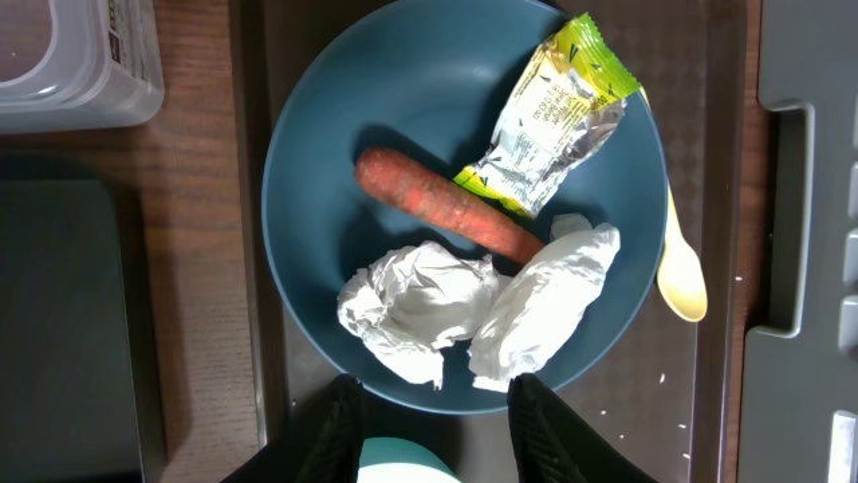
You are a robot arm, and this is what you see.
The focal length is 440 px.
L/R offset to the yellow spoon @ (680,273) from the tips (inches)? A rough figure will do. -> Laterally, the yellow spoon @ (680,273) lies away from the gripper tips by 6 inches to the right.
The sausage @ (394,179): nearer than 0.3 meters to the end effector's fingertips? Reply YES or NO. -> YES
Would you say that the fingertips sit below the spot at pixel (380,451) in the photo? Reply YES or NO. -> NO.
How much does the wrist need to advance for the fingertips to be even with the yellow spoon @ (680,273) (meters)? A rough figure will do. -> Looking down the gripper's axis, the fingertips are behind the yellow spoon @ (680,273) by 0.17 meters.
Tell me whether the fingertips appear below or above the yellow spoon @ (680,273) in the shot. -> The fingertips appear below the yellow spoon @ (680,273) in the shot.
